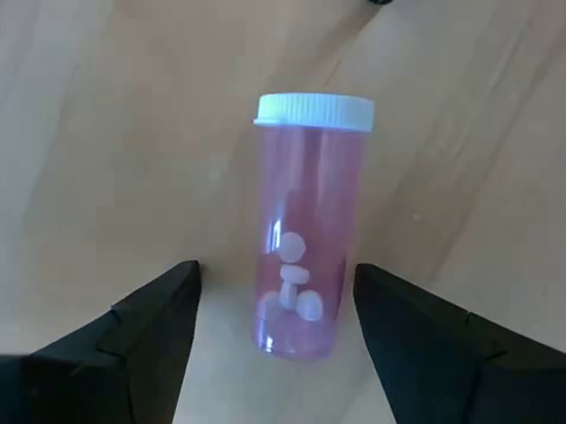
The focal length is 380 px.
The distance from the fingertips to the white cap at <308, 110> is 5 cm.
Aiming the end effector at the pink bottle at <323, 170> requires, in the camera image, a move up.
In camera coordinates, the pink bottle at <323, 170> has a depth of 10 cm.
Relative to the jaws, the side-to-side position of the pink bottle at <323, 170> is 1 cm right.
